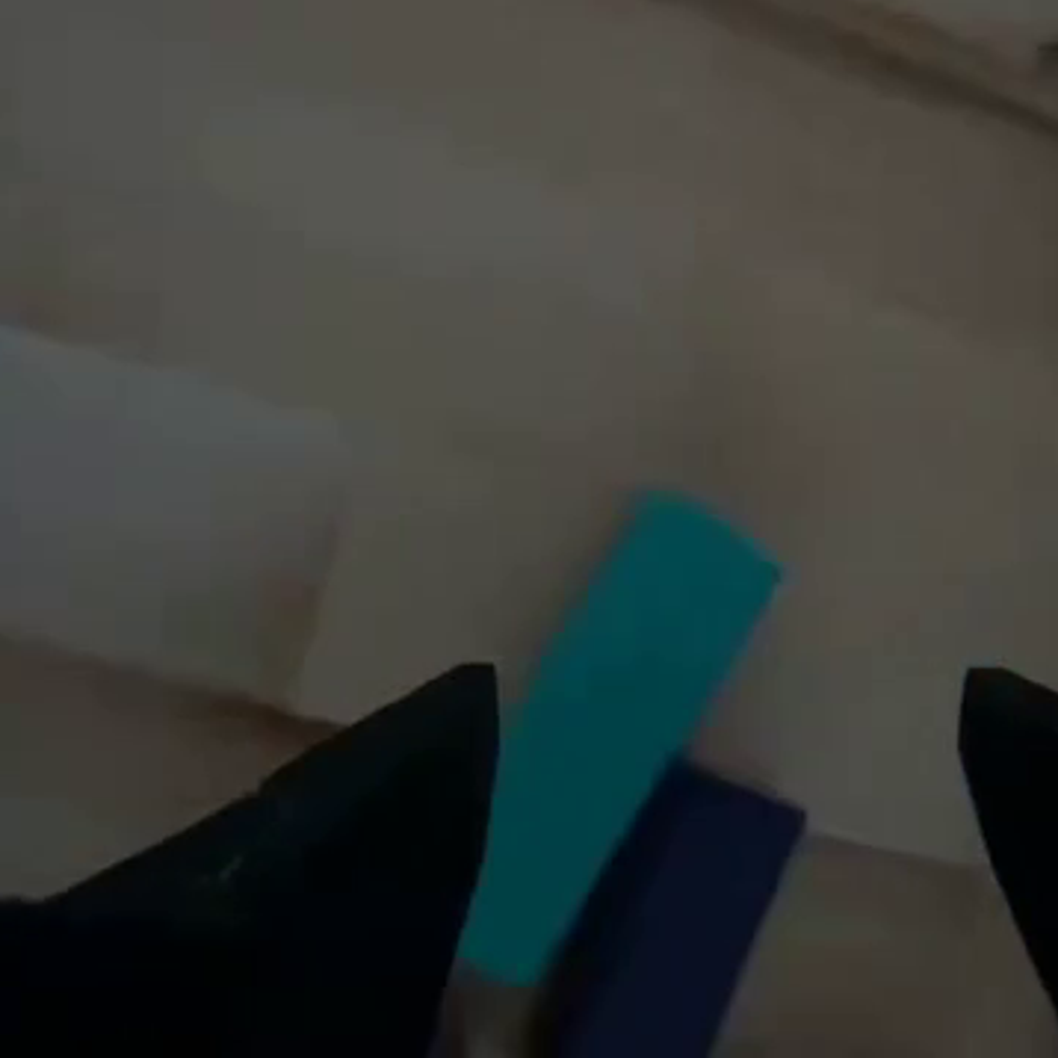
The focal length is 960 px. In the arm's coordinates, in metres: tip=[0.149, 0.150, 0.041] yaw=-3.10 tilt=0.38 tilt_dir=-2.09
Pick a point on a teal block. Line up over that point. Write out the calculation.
Teal block: pixel (622, 719)
Spot straight below the gripper: (661, 641)
Offset right in the picture: about -0.006 m
Offset up in the picture: about -0.012 m
Picture right, in the arm's axes = (cos(yaw), sin(yaw)) = (cos(-3.10), sin(-3.10)) = (-0.999, -0.042)
Picture up, in the arm's axes = (-sin(yaw), cos(yaw)) = (0.042, -0.999)
Move = offset right * picture right + offset up * picture up = -0.006 * (-0.999, -0.042) + (-0.012) * (0.042, -0.999) = (0.005, 0.012) m
New position = tip + move = (0.149, 0.150) + (0.005, 0.012) = (0.154, 0.162) m
Length of the move = sqrt(0.005^2 + 0.012^2) = 0.013 m
Lined up before moving (within 0.02 m)? 0.013 < 0.02, so yes
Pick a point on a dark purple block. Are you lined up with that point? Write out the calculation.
Dark purple block: pixel (681, 911)
Spot straight below the gripper: (661, 641)
Offset right in the picture: about 0.003 m
Offset up in the picture: about -0.043 m
Picture right, in the arm's axes = (cos(yaw), sin(yaw)) = (cos(-3.10), sin(-3.10)) = (-0.999, -0.042)
Picture up, in the arm's axes = (-sin(yaw), cos(yaw)) = (0.042, -0.999)
Move = offset right * picture right + offset up * picture up = 0.003 * (-0.999, -0.042) + (-0.043) * (0.042, -0.999) = (-0.005, 0.043) m
New position = tip + move = (0.149, 0.150) + (-0.005, 0.043) = (0.144, 0.193) m
Length of the move = sqrt((-0.005)^2 + 0.043^2) = 0.043 m
Lined up (within 0.02 m)? 0.043 >= 0.02, so no
